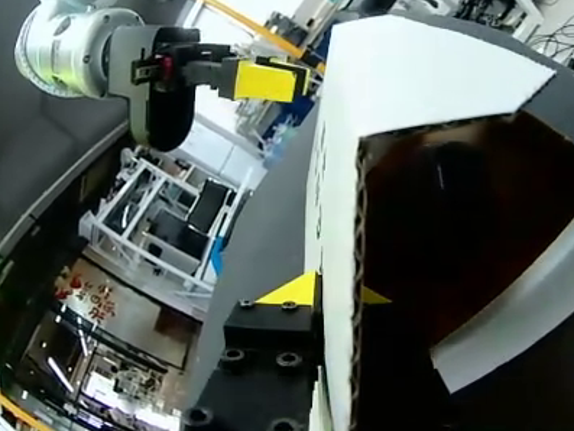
Could you estimate how far point x=252, y=326 is from the camera? I need it in m.
0.08 m
From this vantage point, how far off is point x=161, y=326? I need it in m.
4.21 m
In this picture, how far from the camera is point x=169, y=224? I need it in m.
3.25 m
In this image, which is closer: point x=282, y=253 or point x=234, y=123?
Point x=282, y=253
How far from the camera would you say point x=182, y=258 is? I need it in m.
3.09 m
